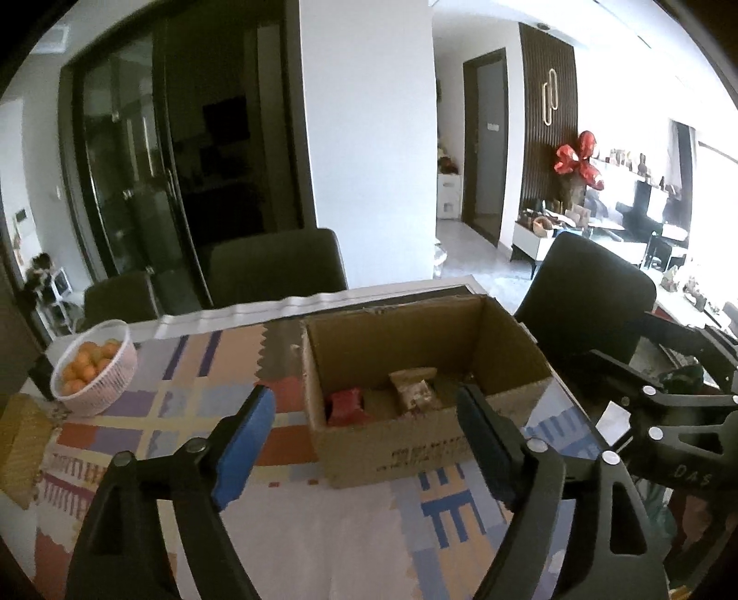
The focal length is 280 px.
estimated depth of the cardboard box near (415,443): 0.238 meters
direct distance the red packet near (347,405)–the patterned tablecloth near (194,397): 0.282 meters
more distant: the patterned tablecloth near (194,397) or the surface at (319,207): The surface at (319,207)
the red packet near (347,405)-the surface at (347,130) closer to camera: The red packet near (347,405)
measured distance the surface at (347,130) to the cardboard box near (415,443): 1.257 meters
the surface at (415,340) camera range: 0.357 meters
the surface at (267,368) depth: 0.466 meters
